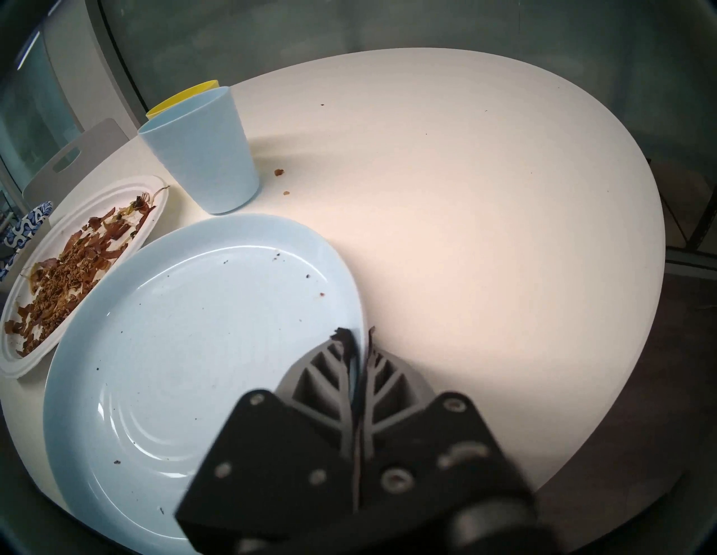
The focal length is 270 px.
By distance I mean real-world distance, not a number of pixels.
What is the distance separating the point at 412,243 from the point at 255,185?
0.148 m

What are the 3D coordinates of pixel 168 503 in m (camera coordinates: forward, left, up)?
(0.088, 0.078, -0.097)

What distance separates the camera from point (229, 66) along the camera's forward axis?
79.3cm

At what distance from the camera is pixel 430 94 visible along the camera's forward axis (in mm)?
324

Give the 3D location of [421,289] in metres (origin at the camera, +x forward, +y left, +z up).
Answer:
(0.140, -0.035, -0.009)

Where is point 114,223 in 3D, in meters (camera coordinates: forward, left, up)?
(0.266, 0.269, 0.054)

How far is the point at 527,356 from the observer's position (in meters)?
0.108

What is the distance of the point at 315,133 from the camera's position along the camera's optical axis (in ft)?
0.983

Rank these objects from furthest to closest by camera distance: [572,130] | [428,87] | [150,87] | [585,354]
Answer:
[150,87]
[428,87]
[572,130]
[585,354]

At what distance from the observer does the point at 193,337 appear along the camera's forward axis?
145 mm

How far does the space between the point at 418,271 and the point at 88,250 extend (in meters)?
0.318

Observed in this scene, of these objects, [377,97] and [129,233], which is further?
[377,97]

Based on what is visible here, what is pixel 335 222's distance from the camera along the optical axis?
188 millimetres

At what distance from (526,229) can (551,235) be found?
14 millimetres

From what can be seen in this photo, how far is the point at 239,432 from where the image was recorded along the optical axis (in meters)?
0.062

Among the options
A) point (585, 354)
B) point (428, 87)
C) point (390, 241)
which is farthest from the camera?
point (428, 87)

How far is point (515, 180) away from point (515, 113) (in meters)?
0.130

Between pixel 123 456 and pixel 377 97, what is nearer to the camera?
pixel 123 456

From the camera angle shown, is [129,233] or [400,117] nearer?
[129,233]

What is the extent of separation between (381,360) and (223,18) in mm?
1056

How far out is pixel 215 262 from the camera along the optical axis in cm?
18.1

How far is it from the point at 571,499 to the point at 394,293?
11.4 cm

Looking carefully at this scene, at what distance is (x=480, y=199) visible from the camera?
17.6 cm
